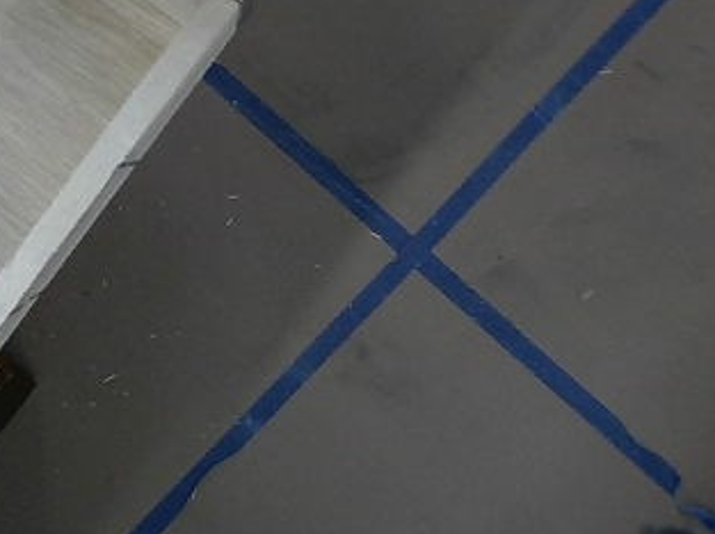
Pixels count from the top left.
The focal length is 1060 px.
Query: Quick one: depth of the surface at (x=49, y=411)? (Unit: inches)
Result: ~18.4 inches
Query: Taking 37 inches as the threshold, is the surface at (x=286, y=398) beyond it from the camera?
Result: no
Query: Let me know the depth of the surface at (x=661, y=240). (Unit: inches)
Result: ~18.3 inches
